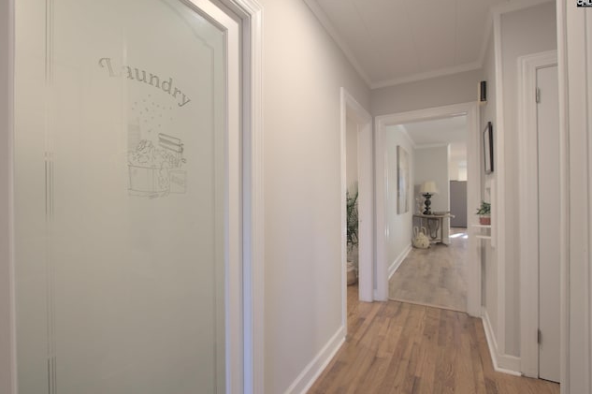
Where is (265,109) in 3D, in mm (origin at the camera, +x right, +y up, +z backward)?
(-155, 442, -1374)

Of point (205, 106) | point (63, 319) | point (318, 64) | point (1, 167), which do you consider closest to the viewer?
point (1, 167)

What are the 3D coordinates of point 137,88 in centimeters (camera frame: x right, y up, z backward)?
(-50, 34, -87)

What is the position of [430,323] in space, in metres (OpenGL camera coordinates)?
(1.29, -1.21, -2.62)

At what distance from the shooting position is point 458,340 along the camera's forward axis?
230cm

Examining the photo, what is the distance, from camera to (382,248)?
10.4 ft

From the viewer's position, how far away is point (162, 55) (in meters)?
0.95

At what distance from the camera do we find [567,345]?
0.62 meters

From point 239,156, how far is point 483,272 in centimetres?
269

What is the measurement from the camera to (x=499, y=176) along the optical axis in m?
1.91

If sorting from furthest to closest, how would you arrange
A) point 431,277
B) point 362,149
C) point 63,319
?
point 431,277
point 362,149
point 63,319

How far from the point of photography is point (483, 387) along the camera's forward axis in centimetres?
173

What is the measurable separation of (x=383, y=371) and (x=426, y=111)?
2457 millimetres

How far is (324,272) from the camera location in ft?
6.67

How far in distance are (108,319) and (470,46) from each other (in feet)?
10.2

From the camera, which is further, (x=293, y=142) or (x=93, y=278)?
(x=293, y=142)

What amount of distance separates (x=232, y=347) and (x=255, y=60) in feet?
4.31

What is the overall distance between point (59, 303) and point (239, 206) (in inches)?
27.5

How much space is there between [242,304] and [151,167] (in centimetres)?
74

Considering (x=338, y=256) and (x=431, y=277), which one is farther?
(x=431, y=277)

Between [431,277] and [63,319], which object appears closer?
[63,319]

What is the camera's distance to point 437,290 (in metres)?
3.53

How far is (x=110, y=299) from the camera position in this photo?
0.80m
